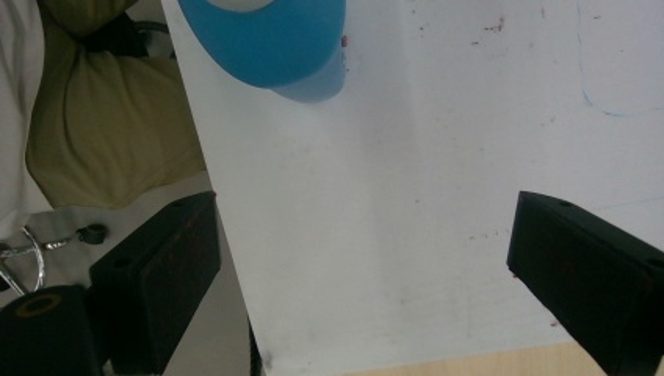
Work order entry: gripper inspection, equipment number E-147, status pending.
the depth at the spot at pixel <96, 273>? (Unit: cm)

Depth: 6.1 cm.

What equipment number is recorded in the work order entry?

The equipment number recorded is E-147.

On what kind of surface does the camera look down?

A white tabletop with scattered marks.

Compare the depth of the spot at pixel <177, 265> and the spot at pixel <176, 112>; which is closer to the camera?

The closer one is the spot at pixel <177, 265>.

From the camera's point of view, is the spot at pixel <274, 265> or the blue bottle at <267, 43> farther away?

I'd go with the spot at pixel <274, 265>.

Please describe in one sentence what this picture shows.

A blue object, only partly in view, rests on a marked white surface between two dark gripper jaws, while a person in olive-coloured trousers is visible at the left.

